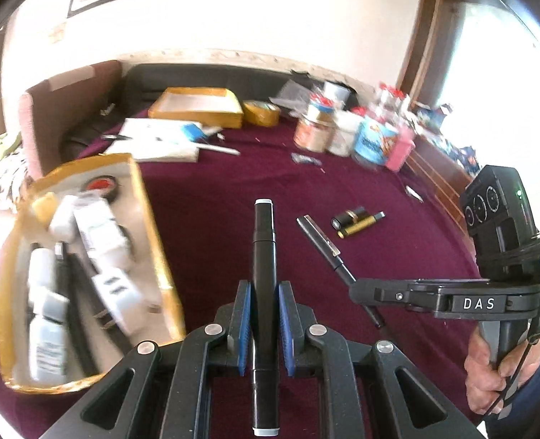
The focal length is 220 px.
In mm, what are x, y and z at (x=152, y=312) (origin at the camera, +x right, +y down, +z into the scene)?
(-104, 82, 163)

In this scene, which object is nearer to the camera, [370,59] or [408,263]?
[408,263]

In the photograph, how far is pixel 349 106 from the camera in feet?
4.895

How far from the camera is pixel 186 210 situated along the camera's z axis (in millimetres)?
273

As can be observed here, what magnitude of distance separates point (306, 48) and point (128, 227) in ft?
5.830

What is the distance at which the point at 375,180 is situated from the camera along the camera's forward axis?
1.582ft

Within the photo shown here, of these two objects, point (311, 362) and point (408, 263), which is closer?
point (311, 362)

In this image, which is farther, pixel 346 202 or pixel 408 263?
pixel 346 202

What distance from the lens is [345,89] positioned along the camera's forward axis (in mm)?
539

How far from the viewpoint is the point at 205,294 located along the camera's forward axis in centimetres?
19.6

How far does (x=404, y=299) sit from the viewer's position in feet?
0.384

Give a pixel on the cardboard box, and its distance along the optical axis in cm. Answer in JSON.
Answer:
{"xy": [151, 229], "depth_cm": 17.8}

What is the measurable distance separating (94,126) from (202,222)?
4.339 feet

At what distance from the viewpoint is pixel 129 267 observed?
189 mm

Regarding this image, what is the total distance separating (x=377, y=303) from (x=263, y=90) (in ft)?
5.050

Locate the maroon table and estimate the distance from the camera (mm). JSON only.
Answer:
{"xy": [229, 196], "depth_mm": 314}

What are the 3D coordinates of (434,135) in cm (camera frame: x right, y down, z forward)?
(100.7, -52.3, 99.2)

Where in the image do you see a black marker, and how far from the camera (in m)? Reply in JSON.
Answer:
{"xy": [263, 264], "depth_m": 0.118}

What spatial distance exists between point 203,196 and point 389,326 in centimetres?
29.7

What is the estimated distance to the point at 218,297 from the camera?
0.645 feet
